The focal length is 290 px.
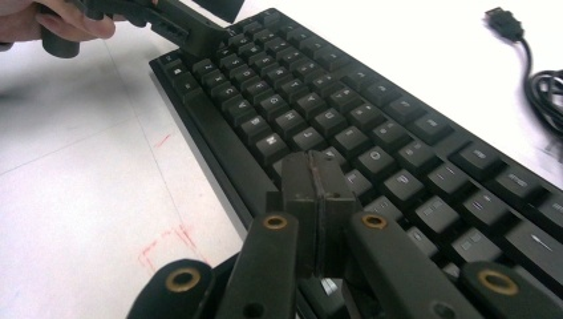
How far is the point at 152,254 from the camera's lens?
15.1cm

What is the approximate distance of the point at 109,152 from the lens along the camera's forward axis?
201mm

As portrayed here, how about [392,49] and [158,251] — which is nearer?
[158,251]

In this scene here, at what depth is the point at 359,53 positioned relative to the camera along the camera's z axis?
243mm

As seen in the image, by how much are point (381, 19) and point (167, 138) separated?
0.734 feet

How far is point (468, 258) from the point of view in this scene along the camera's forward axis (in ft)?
0.371

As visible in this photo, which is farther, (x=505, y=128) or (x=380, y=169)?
(x=505, y=128)

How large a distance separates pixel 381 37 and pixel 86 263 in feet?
0.892

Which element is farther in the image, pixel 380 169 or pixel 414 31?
pixel 414 31

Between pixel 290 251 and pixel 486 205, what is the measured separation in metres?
0.109

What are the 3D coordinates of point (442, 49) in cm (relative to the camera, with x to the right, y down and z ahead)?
(13.3, -9.0, 23.5)

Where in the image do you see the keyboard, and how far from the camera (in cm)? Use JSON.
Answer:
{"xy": [319, 85], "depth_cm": 18.8}

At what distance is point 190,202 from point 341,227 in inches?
4.52

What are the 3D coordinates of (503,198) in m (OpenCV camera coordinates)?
(0.101, 0.018, 0.130)

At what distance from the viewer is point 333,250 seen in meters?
0.078

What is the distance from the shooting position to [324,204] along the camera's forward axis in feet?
0.248

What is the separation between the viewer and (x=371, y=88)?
180 millimetres

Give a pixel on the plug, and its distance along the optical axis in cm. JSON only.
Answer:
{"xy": [505, 20], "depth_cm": 24.0}

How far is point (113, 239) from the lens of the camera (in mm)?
158
